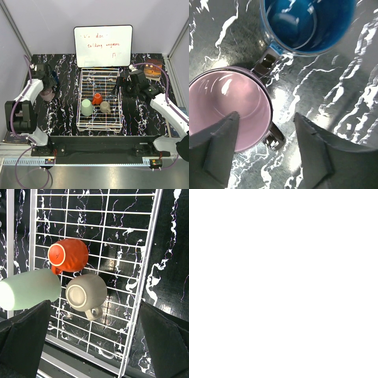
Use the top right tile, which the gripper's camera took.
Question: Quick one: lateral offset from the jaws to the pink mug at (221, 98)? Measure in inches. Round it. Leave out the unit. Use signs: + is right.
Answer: -3

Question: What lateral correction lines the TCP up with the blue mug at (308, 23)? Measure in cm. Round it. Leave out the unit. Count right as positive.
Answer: +6

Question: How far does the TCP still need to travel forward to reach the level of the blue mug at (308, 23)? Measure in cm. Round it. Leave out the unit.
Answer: 14

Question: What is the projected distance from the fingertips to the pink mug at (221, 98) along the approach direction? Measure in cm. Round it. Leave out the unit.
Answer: 6

